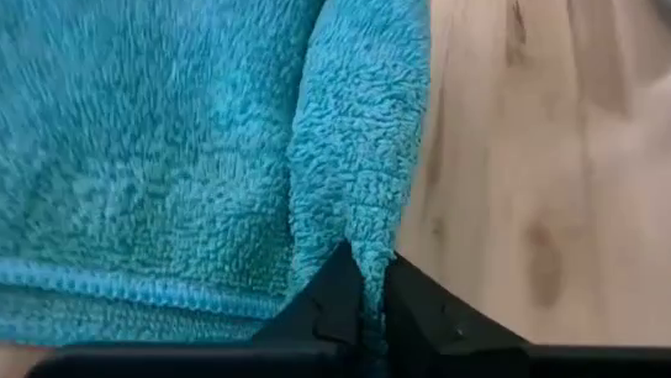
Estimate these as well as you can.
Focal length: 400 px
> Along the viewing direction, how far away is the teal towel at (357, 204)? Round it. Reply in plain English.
The estimated depth of the teal towel at (357, 204) from the camera is 10cm.
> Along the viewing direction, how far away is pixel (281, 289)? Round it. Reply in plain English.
The estimated depth of pixel (281, 289) from the camera is 11cm.
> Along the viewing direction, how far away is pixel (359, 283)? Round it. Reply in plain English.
The estimated depth of pixel (359, 283) from the camera is 8cm.
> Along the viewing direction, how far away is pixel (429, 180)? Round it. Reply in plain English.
The estimated depth of pixel (429, 180) from the camera is 13cm.
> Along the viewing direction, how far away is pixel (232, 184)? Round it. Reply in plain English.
The estimated depth of pixel (232, 184) from the camera is 11cm.
